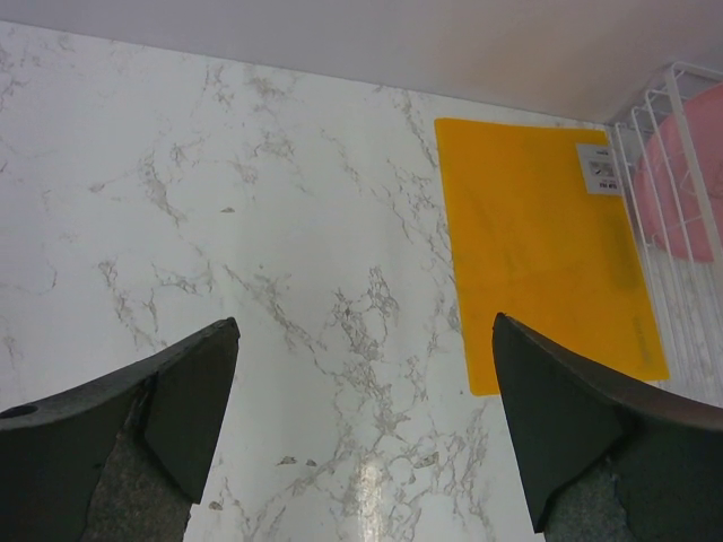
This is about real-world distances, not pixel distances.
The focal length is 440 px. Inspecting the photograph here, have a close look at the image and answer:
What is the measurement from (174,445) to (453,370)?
1.179 feet

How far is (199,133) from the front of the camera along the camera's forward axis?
0.425 m

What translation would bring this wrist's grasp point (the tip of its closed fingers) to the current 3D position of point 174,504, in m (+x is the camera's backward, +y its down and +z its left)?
(0.048, 0.035, 0.043)

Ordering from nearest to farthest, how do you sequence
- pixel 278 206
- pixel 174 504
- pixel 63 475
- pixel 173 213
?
pixel 63 475
pixel 174 504
pixel 173 213
pixel 278 206

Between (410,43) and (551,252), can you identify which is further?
(551,252)

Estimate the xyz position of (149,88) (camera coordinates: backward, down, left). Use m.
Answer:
(-0.423, -0.178, 0.210)

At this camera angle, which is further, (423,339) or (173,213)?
(423,339)

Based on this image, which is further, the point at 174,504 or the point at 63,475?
the point at 174,504

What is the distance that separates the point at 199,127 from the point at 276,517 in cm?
35.7

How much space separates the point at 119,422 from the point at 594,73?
583mm

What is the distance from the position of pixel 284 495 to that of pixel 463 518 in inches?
6.43

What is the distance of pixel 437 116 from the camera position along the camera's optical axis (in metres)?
0.518

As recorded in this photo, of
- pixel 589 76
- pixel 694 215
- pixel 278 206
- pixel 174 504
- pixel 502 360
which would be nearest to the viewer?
pixel 174 504

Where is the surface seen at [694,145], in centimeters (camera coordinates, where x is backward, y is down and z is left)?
(-50.3, -14.7, -37.5)

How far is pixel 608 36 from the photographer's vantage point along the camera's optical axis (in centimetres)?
45.3

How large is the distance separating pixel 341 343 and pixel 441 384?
0.343 ft

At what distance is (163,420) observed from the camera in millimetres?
96

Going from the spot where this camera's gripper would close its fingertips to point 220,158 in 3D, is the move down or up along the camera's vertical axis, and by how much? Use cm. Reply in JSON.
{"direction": "up", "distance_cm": 12.8}

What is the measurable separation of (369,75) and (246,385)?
0.352 metres

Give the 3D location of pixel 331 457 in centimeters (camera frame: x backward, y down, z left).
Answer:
(-37.7, 15.8, 3.1)

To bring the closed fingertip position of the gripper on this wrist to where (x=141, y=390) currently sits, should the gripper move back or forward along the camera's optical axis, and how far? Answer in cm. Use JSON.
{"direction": "back", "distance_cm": 6.1}

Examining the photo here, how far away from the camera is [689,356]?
52.8 cm

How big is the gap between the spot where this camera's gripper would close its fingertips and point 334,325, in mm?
264

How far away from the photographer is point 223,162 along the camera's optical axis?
42.4cm

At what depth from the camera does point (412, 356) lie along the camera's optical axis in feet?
1.392

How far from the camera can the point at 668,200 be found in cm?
50.3

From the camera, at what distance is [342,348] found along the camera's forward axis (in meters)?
0.406
